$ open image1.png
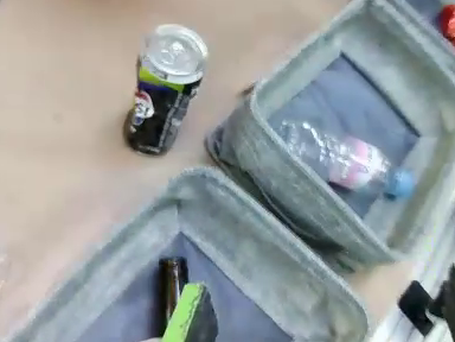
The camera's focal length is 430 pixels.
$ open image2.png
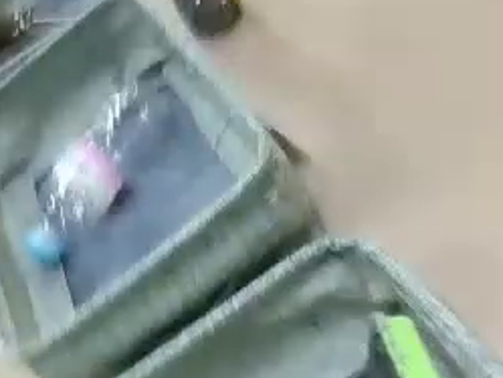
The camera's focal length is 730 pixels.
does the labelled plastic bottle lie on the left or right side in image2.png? left
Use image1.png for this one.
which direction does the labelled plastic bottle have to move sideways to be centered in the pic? left
